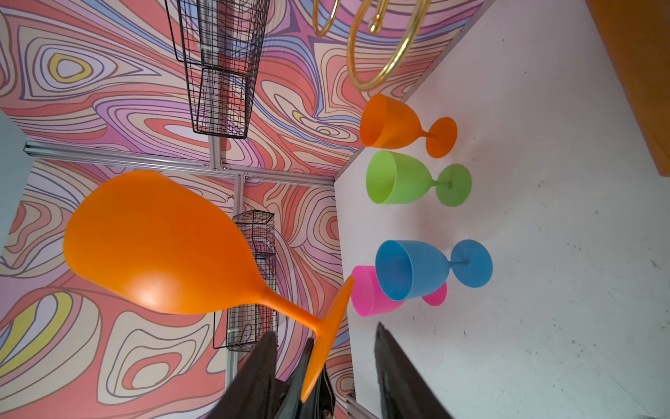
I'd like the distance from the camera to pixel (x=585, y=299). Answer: About 27.4 centimeters.
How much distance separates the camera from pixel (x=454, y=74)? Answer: I'd say 45.5 centimeters.
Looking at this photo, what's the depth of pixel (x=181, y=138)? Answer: The camera is 72.4 centimeters from pixel (x=181, y=138).
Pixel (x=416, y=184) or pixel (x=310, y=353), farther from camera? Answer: It's pixel (x=416, y=184).
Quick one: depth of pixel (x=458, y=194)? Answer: About 43.3 centimeters from the camera.
